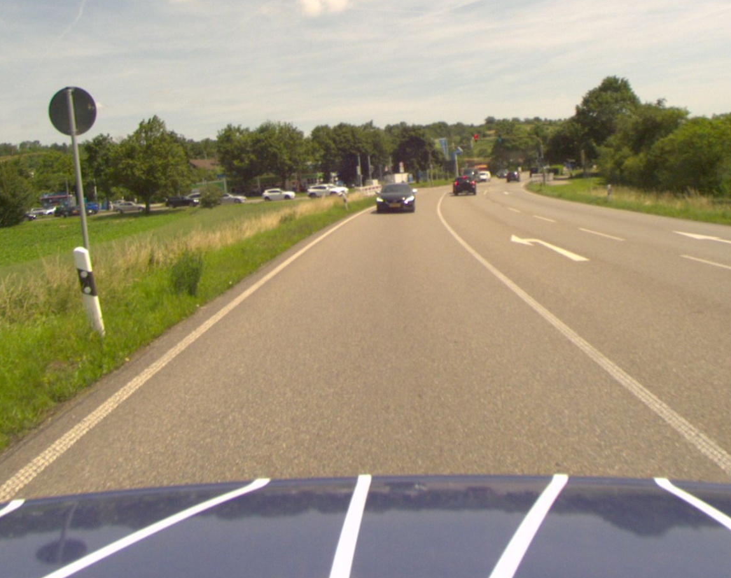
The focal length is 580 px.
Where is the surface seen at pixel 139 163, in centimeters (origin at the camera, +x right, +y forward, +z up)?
(-2446, 6091, 1352)

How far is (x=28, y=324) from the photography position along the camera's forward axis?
7752mm

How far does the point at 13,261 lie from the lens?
2952 cm

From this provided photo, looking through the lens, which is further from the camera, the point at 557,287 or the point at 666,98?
the point at 666,98

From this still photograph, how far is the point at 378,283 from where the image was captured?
31.1 feet

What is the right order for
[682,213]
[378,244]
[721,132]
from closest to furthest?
[378,244], [682,213], [721,132]

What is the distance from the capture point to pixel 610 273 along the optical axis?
9.75 metres

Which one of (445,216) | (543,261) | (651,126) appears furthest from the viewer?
(651,126)

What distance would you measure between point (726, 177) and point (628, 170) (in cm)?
1852

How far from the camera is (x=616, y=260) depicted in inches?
438

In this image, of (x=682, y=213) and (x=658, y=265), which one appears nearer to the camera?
(x=658, y=265)

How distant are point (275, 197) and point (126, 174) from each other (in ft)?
58.1

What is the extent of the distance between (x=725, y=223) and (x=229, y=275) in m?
14.7

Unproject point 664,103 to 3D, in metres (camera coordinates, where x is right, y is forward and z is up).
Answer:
(23.93, 44.52, 14.78)

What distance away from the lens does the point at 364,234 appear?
17.6 meters

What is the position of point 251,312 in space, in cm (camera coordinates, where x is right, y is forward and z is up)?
(-150, 773, -27)

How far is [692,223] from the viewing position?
59.2 feet

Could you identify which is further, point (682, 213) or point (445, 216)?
point (445, 216)

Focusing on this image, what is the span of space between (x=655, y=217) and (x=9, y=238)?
46.3 m

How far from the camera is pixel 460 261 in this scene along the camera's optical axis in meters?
11.5

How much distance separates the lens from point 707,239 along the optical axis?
45.6 ft

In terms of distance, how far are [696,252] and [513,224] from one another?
311 inches

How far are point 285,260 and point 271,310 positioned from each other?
4805 millimetres
